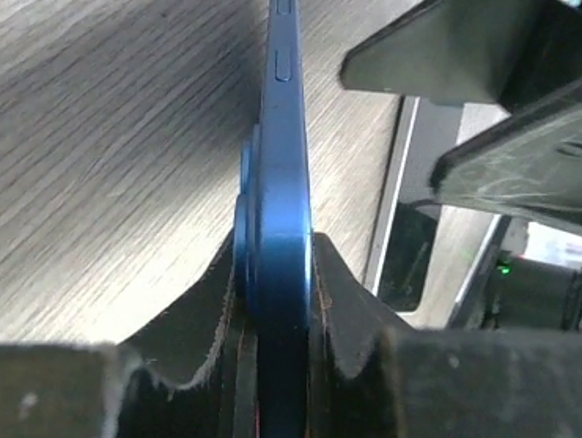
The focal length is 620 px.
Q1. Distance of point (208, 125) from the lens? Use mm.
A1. It's roughly 200 mm from the lens.

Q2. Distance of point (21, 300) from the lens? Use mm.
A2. It's roughly 155 mm from the lens.

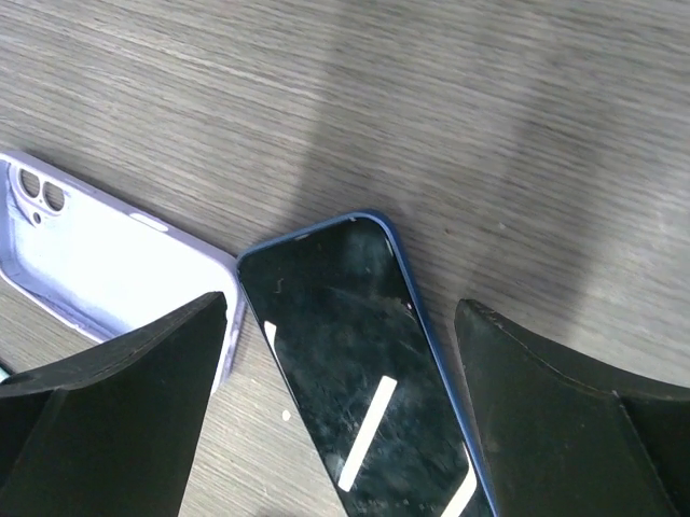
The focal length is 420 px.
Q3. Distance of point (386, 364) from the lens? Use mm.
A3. It's roughly 162 mm from the lens.

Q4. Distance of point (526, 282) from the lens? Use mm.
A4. It's roughly 142 mm from the lens.

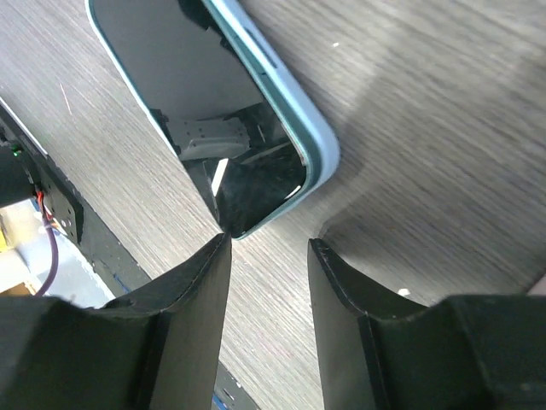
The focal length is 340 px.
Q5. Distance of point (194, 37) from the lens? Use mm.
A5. It's roughly 133 mm from the lens.

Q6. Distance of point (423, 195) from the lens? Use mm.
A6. It's roughly 112 mm from the lens.

